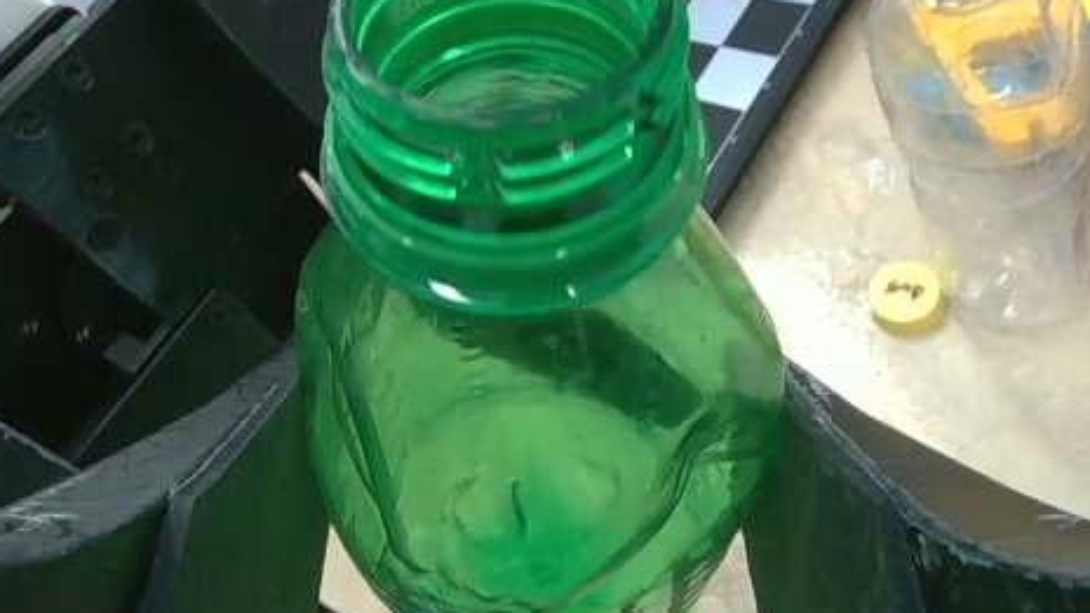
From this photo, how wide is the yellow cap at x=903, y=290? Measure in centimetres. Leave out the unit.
2.9
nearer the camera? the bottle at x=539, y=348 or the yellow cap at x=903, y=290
bottle
